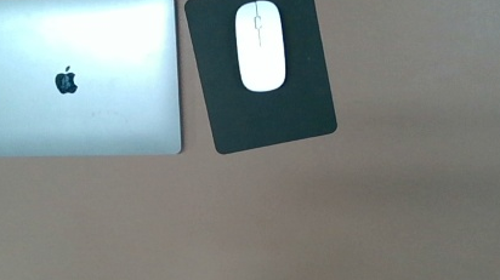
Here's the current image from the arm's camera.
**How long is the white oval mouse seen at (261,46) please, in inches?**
About 4.4 in.

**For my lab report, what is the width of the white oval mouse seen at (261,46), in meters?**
About 0.057 m.

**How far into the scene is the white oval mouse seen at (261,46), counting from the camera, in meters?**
About 0.583 m.

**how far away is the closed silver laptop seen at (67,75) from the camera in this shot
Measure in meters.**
About 0.622 m.

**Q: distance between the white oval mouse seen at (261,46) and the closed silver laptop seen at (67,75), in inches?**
About 10.2 in.

